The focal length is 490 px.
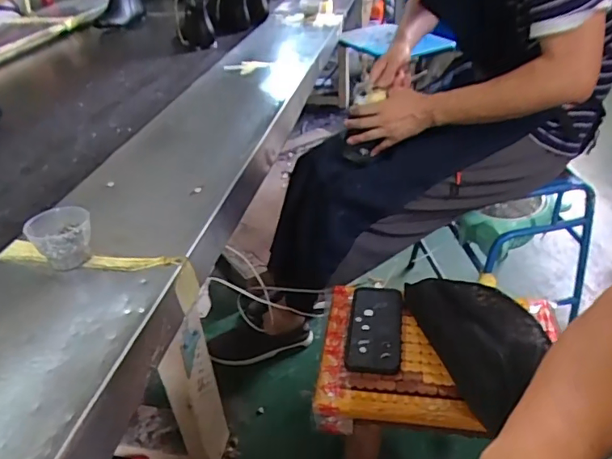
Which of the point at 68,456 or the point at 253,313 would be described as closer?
the point at 68,456

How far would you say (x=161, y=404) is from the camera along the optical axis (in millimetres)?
1103

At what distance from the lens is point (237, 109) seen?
91.0cm

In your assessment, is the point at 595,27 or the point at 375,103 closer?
the point at 595,27

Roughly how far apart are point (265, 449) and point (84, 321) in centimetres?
79.8

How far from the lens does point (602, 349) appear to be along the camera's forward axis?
0.359 meters

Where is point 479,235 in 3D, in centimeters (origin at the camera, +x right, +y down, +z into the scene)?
(43.5, 1.5, 123.0)

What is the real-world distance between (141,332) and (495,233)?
3.200 ft

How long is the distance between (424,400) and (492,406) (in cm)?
8.6

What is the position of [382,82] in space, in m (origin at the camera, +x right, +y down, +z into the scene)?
(0.166, -0.317, 1.062)

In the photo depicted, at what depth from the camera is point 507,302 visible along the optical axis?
0.776m

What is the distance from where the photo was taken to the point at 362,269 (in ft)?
3.800

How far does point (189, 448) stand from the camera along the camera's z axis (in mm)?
962

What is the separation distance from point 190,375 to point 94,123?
51.9cm

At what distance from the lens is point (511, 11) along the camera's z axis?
0.888 metres

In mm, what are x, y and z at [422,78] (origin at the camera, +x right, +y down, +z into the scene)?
(285, -368, 1200)

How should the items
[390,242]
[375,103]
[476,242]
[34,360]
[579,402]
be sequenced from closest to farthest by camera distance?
[579,402]
[34,360]
[375,103]
[390,242]
[476,242]

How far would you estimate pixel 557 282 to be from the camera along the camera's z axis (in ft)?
5.023

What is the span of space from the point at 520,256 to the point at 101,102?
4.248ft

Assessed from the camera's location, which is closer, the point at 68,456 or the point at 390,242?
the point at 68,456

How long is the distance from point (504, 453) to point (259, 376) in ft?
3.312

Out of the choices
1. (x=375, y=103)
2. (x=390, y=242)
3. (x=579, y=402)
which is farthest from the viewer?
(x=390, y=242)

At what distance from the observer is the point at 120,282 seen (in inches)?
20.21
